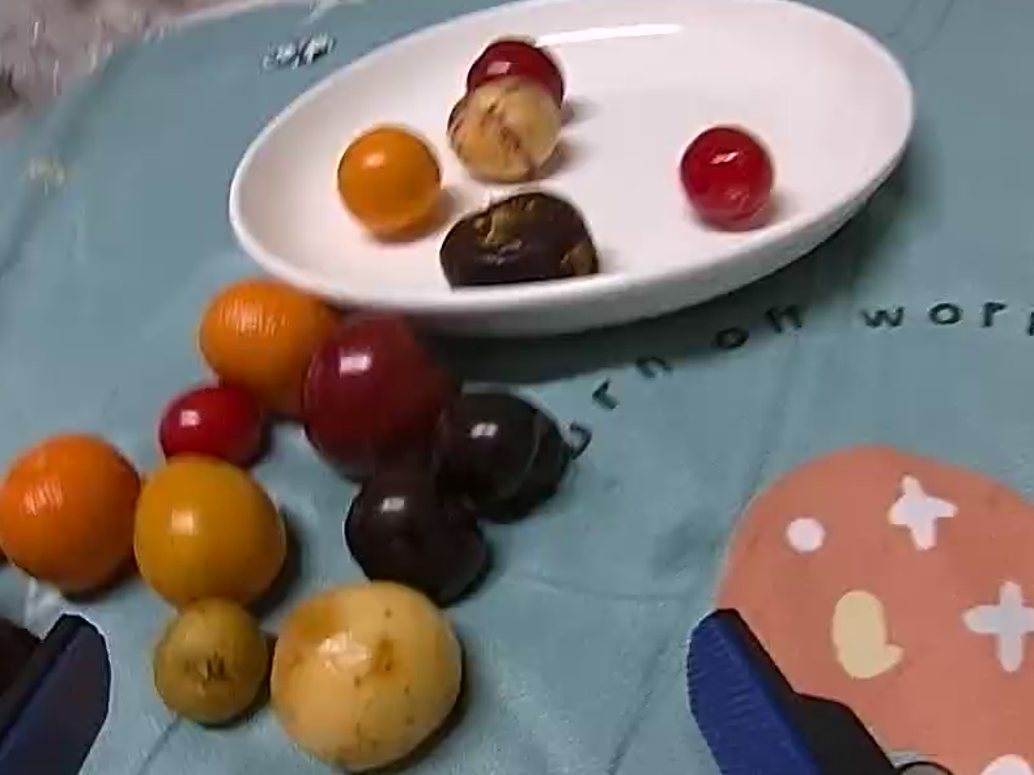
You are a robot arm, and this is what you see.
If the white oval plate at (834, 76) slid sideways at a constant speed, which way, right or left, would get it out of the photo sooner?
right
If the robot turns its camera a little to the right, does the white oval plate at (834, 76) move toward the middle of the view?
yes
